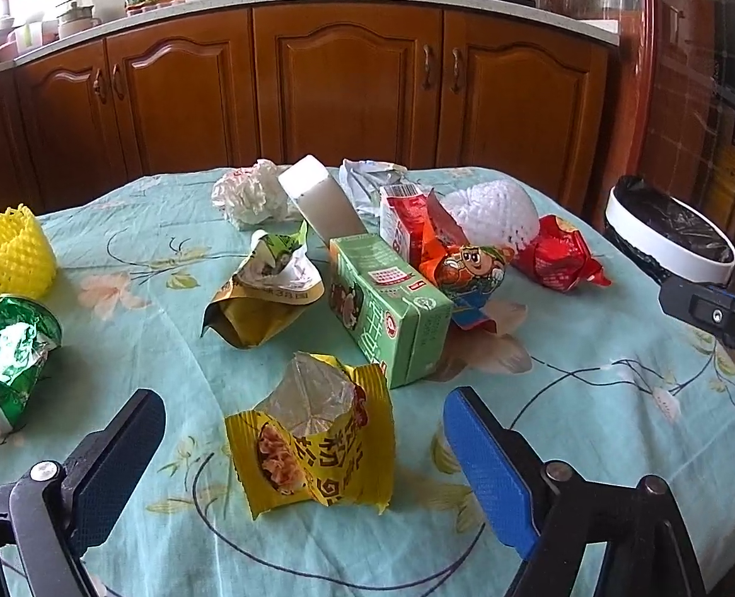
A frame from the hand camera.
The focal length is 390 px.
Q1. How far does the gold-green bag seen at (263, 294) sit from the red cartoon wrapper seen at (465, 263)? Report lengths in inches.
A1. 4.3

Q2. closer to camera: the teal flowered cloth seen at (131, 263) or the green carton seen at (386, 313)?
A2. green carton

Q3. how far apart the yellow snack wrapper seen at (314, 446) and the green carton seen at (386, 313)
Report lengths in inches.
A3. 3.3

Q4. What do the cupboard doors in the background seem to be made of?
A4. They seem to be made of brown wood.

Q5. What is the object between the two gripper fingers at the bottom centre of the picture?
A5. A yellow food wrapper

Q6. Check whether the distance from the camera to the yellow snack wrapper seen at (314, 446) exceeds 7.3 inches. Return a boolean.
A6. false

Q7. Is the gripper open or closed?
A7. It is open

